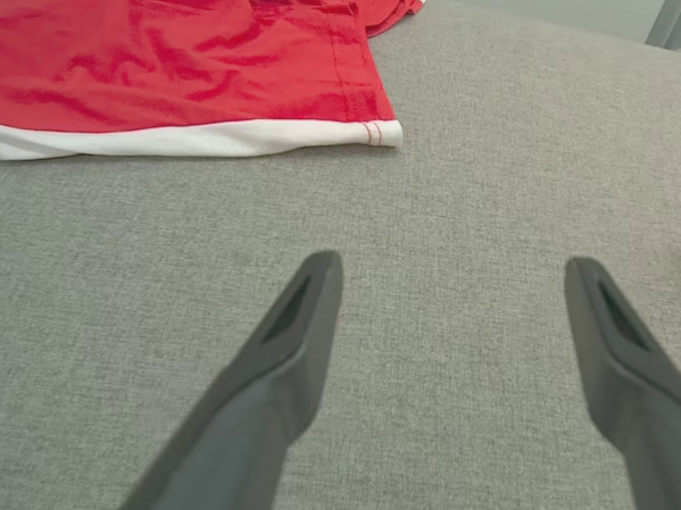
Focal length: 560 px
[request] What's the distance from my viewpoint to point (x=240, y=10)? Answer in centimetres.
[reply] ~35.5 cm
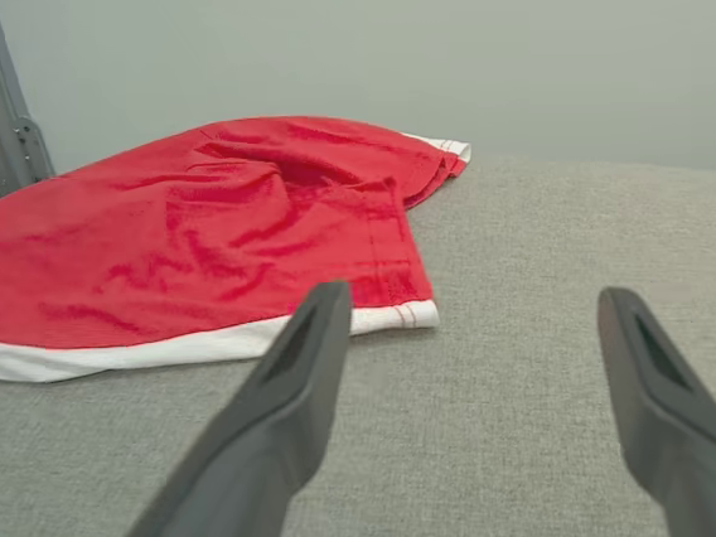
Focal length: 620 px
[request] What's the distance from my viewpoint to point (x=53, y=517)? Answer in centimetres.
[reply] ~24.6 cm
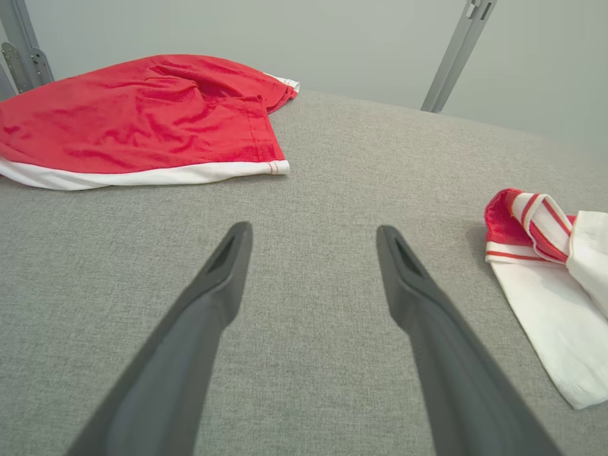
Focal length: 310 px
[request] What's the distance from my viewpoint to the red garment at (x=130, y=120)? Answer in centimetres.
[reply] ~29.6 cm
